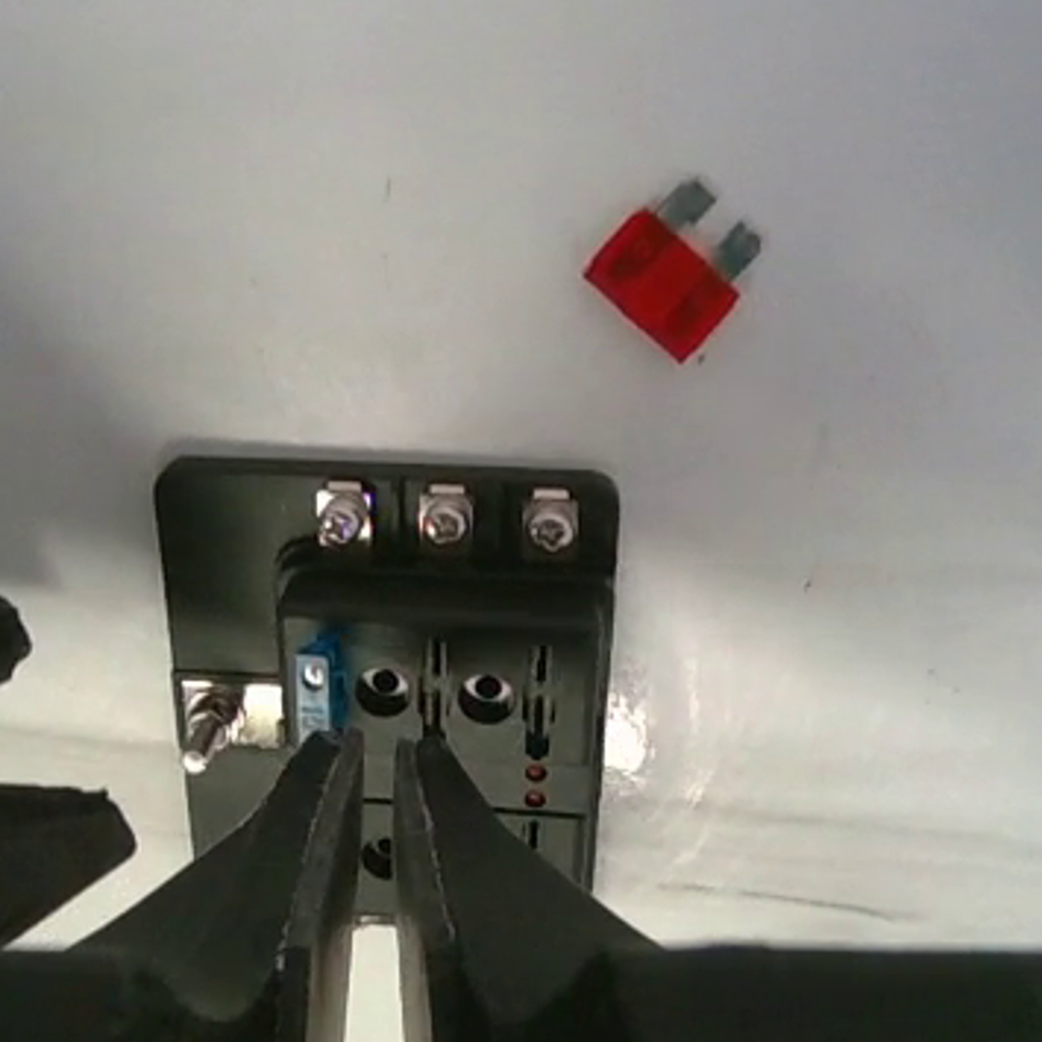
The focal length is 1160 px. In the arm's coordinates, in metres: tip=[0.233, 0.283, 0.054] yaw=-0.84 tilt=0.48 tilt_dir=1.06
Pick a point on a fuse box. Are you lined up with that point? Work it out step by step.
Fuse box: pixel (432, 676)
Going straight down, the gripper lands at: (382, 682)
Error right in the picture ~ 0.008 m
Error up in the picture ~ 0.001 m
Picture right, in the arm's axes = (cos(yaw), sin(yaw)) = (cos(-0.84), sin(-0.84)) = (0.667, -0.745)
Picture up, in the arm's axes = (-sin(yaw), cos(yaw)) = (0.745, 0.667)
Move = error right * picture right + error up * picture up = 0.008 * (0.667, -0.745) + 0.001 * (0.745, 0.667) = (0.006, -0.005) m
Goal = tip + move = (0.233, 0.283) + (0.006, -0.005) = (0.239, 0.278) m
Distance to move = sqrt(0.006**2 + (-0.005)**2) = 0.008 m
Lined up (within 0.02 m)? 0.008 < 0.02, so yes
